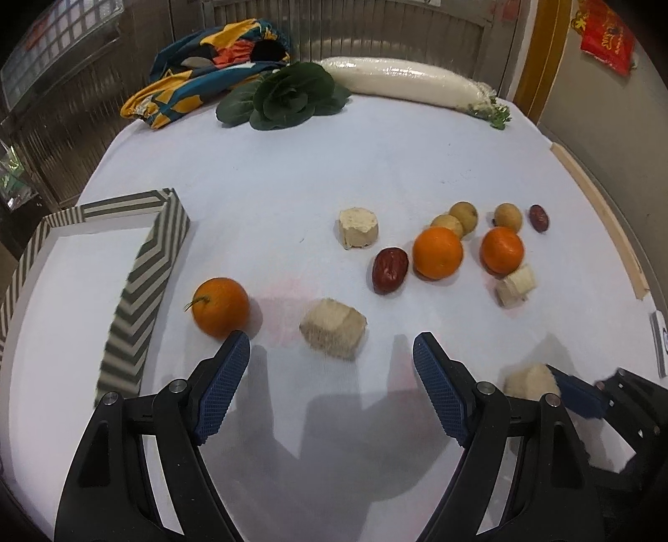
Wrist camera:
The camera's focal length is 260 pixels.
Along the viewing direction, how far away is the orange located at <221, 307>? I need it in centimeters. Reply in plain English.
Roughly 11.4 cm.

Along the viewing direction, how far away is the striped tray located at <141, 287>? I need it in centimeters. Reply in plain English.
Roughly 12.1 cm.

Along the viewing direction, how far away is the coloured cloth located at <208, 67>? I need it in centimeters. Reply in plain English.
Roughly 28.3 cm.

Along the viewing direction, how far away is the long white radish located at <411, 84>? I need it in centimeters. Reply in plain English.
Roughly 29.5 cm.

Along the viewing direction, how far away is the surface at <356, 79>? I need it in centimeters. Reply in plain English.
Roughly 30.0 cm.

Along the viewing direction, how far away is the surface at <285, 54>? I need it in centimeters. Reply in plain English.
Roughly 35.7 cm.

What's the depth to the surface at <385, 449>? I need it in centimeters. Reply in plain English.
It's 10.2 cm away.

In terms of distance from the camera, by what margin does the surface at <322, 126> exceed the surface at <542, 283>? I need it in centimeters. Reply in plain English.
About 10.5 cm.

